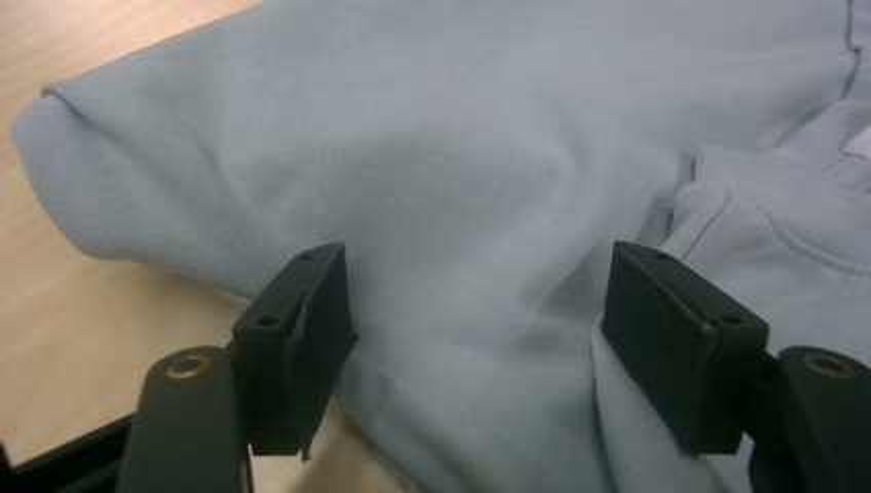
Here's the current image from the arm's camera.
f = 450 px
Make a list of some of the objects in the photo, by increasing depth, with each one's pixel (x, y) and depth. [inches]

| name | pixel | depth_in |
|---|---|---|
| gray fabric garment | [785, 231] | 4.9 |
| gray fabric garment | [479, 167] | 5.2 |

